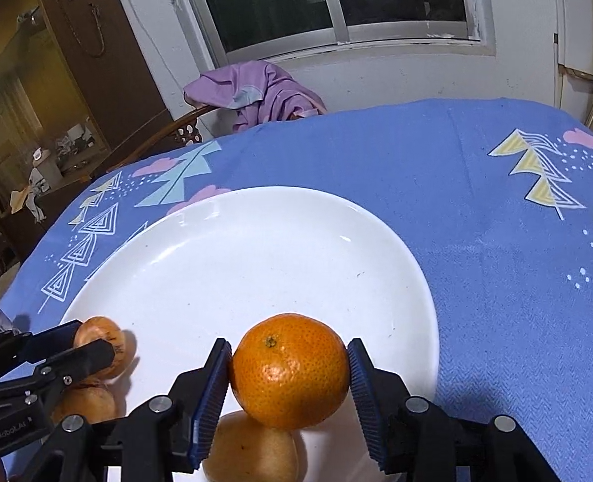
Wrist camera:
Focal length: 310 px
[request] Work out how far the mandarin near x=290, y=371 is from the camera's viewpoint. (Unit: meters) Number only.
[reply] 0.102
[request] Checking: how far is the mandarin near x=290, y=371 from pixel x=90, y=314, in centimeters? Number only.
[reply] 19.0
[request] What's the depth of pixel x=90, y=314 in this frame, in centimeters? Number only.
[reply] 20.1
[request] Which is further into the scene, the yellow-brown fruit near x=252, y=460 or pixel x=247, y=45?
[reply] pixel x=247, y=45
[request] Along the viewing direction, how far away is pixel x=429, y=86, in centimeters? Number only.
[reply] 98.1
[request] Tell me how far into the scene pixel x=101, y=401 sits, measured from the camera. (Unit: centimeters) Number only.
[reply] 13.5
